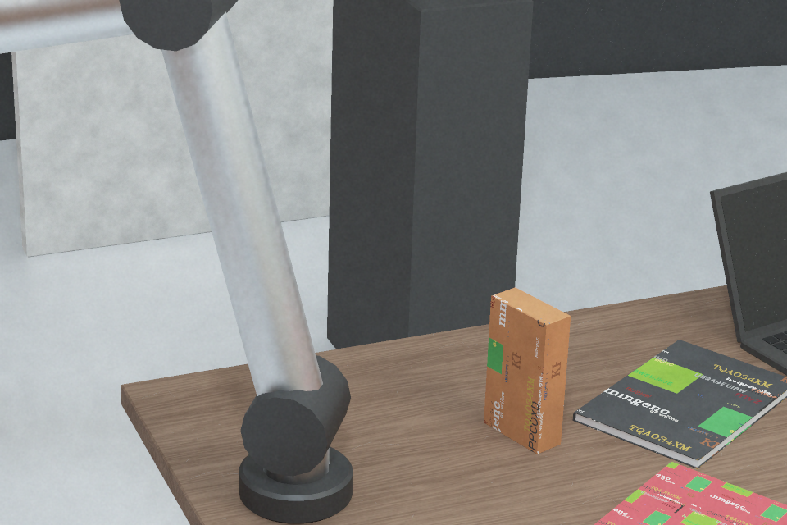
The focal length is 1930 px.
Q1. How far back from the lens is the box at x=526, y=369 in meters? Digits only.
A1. 2.15

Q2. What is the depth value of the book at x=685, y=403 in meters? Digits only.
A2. 2.27

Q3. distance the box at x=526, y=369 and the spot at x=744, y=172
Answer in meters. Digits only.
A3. 3.17

